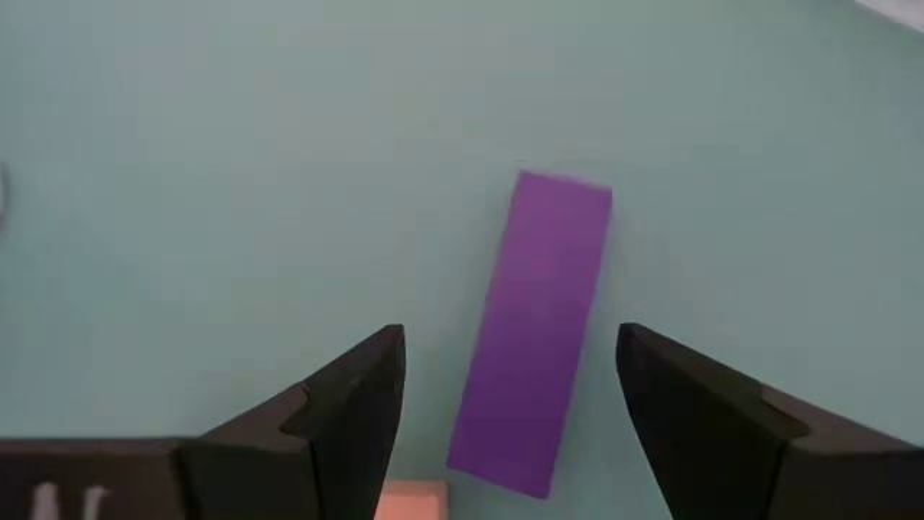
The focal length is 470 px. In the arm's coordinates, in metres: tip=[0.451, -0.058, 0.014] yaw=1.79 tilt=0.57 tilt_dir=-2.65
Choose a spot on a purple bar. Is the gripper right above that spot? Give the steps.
Purple bar: at (532, 331)
Going straight down, the gripper lands at: (510, 341)
Offset right in the picture: about 0.005 m
Offset up in the picture: about 0.002 m
Picture right, in the arm's axes = (cos(yaw), sin(yaw)) = (cos(1.79), sin(1.79)) = (-0.217, 0.976)
Picture up, in the arm's axes = (-sin(yaw), cos(yaw)) = (-0.976, -0.217)
Move = offset right * picture right + offset up * picture up = 0.005 * (-0.217, 0.976) + 0.002 * (-0.976, -0.217) = (-0.003, 0.004) m
New position = tip + move = (0.451, -0.058) + (-0.003, 0.004) = (0.448, -0.054) m
Length of the move = sqrt((-0.003)^2 + 0.004^2) = 0.005 m
Lined up (within 0.02 m)? 0.005 < 0.02, so yes
